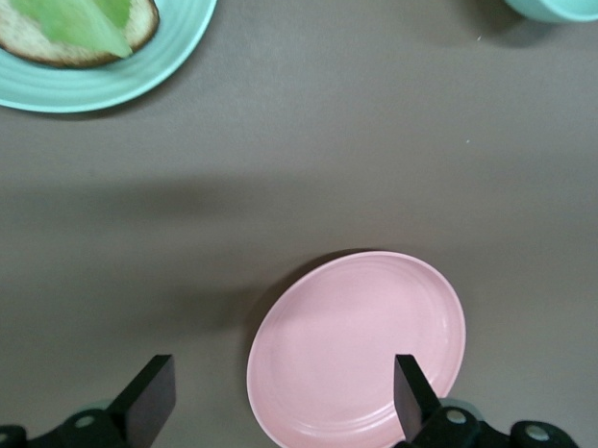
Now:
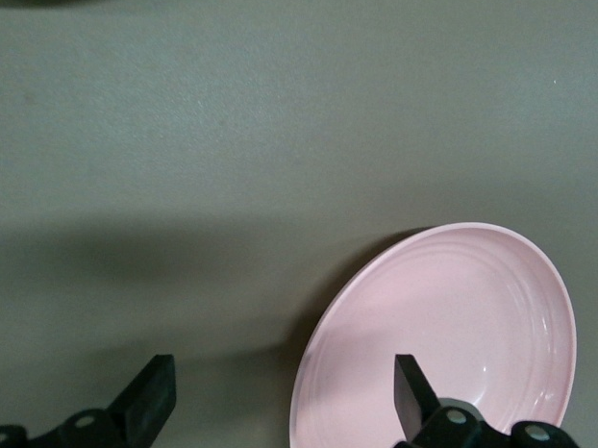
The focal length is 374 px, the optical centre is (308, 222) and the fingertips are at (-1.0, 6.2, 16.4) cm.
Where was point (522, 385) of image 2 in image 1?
[426, 363]
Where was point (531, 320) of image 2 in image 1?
[435, 320]
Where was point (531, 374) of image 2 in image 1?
[432, 356]
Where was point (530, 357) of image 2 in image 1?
[433, 345]
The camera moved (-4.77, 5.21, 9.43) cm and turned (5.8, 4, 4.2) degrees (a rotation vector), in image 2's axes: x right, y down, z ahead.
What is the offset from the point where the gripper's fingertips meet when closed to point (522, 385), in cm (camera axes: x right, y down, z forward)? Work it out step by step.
In image 1: (426, 363)
Lens distortion: small
Corrected for the turn = (426, 363) rotated by (-5.8, -4, -4.2) degrees = (414, 396)
Parallax in x = 414 - 522 = -108 px
Pixels from centre = 414 - 308 = 106 px
Depth = (focal length · move right - pixels from centre · move ahead) / parallax = (374 · (-4.77) - 106 · 9.43) / (-108) = (-1783.98 - 999.58) / (-108) = -2783.56 / (-108) = 25.8 cm
Right of the camera ≈ 15.0 cm
Down from the camera ≈ 11.4 cm
Offset = (right, down, depth) - fingertips = (15.0, 11.4, 25.8) - (-1.0, 6.2, 16.4) = (16.0, 5.2, 9.4) cm
Between the fingers? no
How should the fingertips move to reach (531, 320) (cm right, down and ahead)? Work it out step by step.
In image 1: (435, 320)
Lens distortion: small
Corrected for the turn = (435, 320) rotated by (-5.8, -4, -4.2) degrees = (418, 350)
Parallax in x = 418 - 531 = -113 px
Pixels from centre = 418 - 308 = 110 px
Depth = (focal length · move right - pixels from centre · move ahead) / parallax = (374 · (-4.77) - 110 · 9.43) / (-113) = (-1783.98 - 1037.3) / (-113) = -2821.28 / (-113) = 25.0 cm
Right of the camera = (x - centre x) · depth / focal length = (531 - 308) · 25.0 / 374 = 14.9 cm
Down from the camera = (y - centre y) · depth / focal length = (320 - 222) · 25.0 / 374 = 6.6 cm
Offset = (right, down, depth) - fingertips = (14.9, 6.6, 25.0) - (-1.0, 6.2, 16.4) = (15.9, 0.4, 8.6) cm
Between the fingers? no
